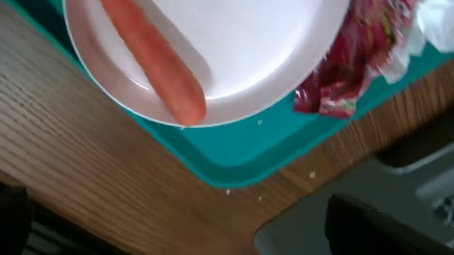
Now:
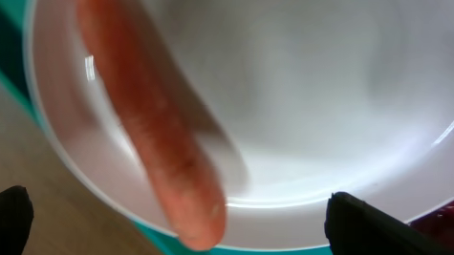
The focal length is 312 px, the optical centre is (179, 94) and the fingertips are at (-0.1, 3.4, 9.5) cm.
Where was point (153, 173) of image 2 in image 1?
[152, 70]
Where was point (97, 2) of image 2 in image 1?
out of view
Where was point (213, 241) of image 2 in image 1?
[199, 114]
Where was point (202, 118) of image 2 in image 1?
[178, 40]
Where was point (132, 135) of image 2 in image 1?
[134, 46]
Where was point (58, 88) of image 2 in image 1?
[79, 28]
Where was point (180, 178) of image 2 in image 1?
[169, 68]
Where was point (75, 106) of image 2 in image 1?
[90, 42]
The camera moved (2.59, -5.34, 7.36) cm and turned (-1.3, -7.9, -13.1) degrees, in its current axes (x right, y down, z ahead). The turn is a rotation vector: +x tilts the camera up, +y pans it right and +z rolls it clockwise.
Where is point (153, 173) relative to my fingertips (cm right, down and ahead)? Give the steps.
In image 1: (152, 70)
Lens distortion: small
With the camera's turn undone = (152, 70) rotated by (1.3, 7.9, 13.1) degrees = (202, 62)
Parallax in y = 62 - 173 = -111 px
Pixels from centre = 62 - 94 = -32 px
Depth = (focal length * move down - pixels from centre * move ahead) / parallax = (312 * (-5.34) - (-32) * 7.36) / (-111) = (-1666.08 - (-235.52)) / (-111) = -1430.56 / (-111) = 12.9 cm
Right of the camera = (x - centre x) * depth / focal length = (153 - 179) * 12.9 / 312 = -1.1 cm
Down from the camera = (y - centre y) * depth / focal length = (173 - 94) * 12.9 / 312 = 3.3 cm
Offset = (right, down, depth) - fingertips = (-1.1, 3.3, 12.9) - (-0.1, 3.4, 9.5) = (-1.0, -0.1, 3.4) cm
Between the fingers? no
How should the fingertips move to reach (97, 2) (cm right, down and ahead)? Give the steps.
In image 1: out of view, so can't triangulate
Depth: about 10.9 cm
Right of the camera = (x - centre x) * depth / focal length = (97 - 179) * 10.9 / 312 = -2.9 cm
Down from the camera = (y - centre y) * depth / focal length = (2 - 94) * 10.9 / 312 = -3.2 cm
Offset = (right, down, depth) - fingertips = (-2.9, -3.2, 10.9) - (-0.1, 3.4, 9.5) = (-2.8, -6.6, 1.4) cm
Between the fingers? no
